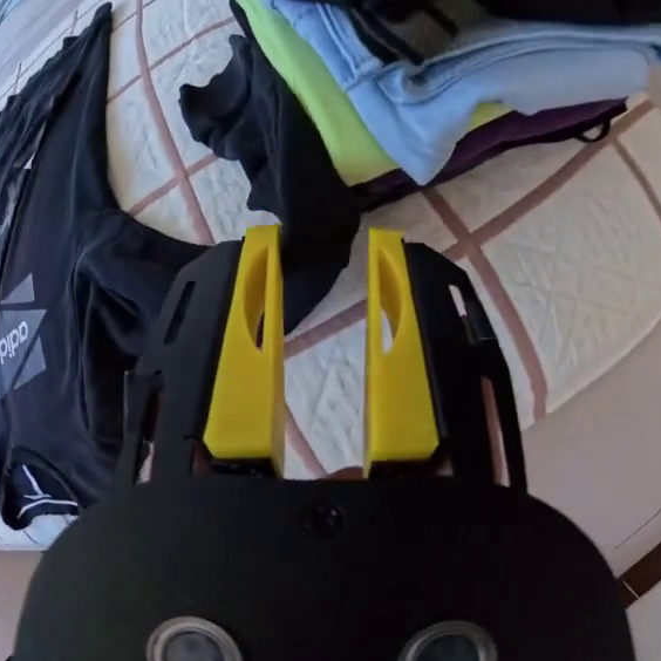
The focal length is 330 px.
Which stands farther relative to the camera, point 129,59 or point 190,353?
point 129,59

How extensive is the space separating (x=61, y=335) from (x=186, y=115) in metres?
0.225

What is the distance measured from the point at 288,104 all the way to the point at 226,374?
0.125m

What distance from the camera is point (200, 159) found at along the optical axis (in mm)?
222

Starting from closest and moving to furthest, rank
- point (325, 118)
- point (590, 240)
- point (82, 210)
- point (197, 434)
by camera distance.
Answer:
point (197, 434)
point (325, 118)
point (590, 240)
point (82, 210)

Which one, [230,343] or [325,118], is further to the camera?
[325,118]

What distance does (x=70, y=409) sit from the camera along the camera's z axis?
241mm

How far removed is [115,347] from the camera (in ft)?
0.757

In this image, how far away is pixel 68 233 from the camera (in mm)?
244

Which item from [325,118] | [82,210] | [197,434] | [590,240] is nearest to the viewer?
[197,434]

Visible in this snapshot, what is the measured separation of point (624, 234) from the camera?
16.3 centimetres

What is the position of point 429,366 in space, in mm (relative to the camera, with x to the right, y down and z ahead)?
(23, 9, 76)

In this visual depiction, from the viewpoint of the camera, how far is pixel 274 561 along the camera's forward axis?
0.150 feet

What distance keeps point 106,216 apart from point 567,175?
35.8 centimetres

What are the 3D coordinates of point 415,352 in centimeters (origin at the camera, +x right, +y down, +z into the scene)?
(2.0, 0.6, 7.8)

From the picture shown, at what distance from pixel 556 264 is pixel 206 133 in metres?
0.271

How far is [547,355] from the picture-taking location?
0.581ft

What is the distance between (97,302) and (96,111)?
0.210 meters

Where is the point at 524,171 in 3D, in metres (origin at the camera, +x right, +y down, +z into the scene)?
(0.129, -0.099, 0.175)

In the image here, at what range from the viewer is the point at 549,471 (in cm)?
18.6

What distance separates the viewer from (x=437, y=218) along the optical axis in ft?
0.614

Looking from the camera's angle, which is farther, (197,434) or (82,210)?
(82,210)

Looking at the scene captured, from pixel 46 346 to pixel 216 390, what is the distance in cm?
30.3
